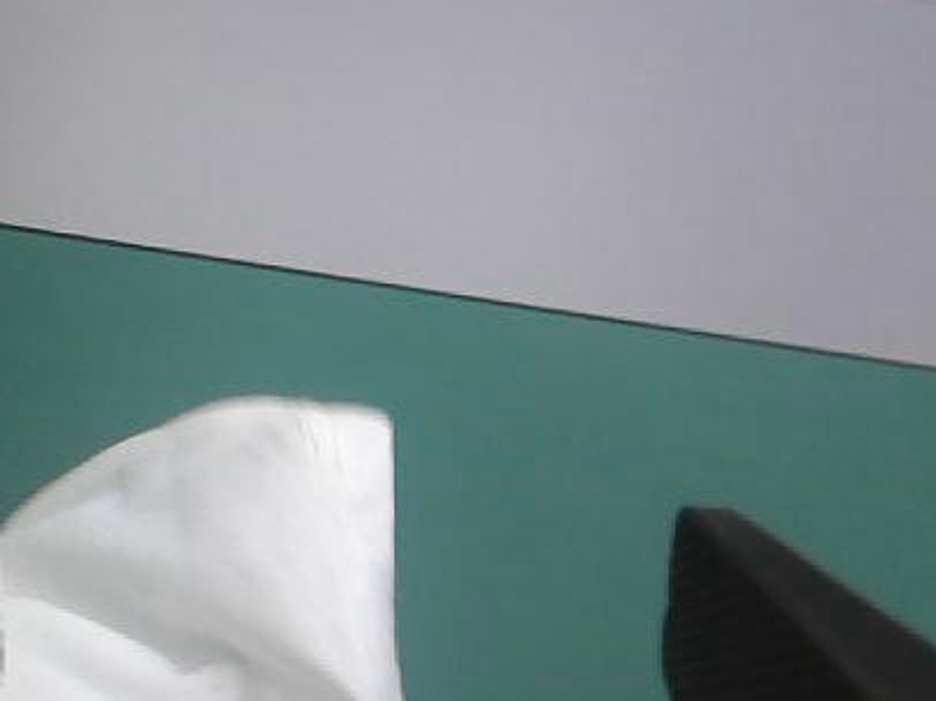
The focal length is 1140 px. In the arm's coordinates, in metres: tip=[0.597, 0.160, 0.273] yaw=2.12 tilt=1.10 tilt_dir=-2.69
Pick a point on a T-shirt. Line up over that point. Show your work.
T-shirt: at (210, 646)
Going straight down, the gripper lands: below the image
Gap right in the image ≈ 0.006 m
Gap up in the image ≈ 0.060 m
Image right, in the arm's axes = (cos(yaw), sin(yaw)) = (cos(2.12), sin(2.12)) = (-0.522, 0.853)
Image up, in the arm's axes = (-sin(yaw), cos(yaw)) = (-0.853, -0.522)
Move = gap right × image right + gap up × image up = 0.006 × (-0.522, 0.853) + 0.060 × (-0.853, -0.522) = (-0.054, -0.026) m
New position = tip + move = (0.597, 0.160) + (-0.054, -0.026) = (0.543, 0.134) m
Distance to move = √((-0.054)² + (-0.026)²) = 0.060 m
Lined up already (within 0.02 m)? 0.060 ≥ 0.02, so no
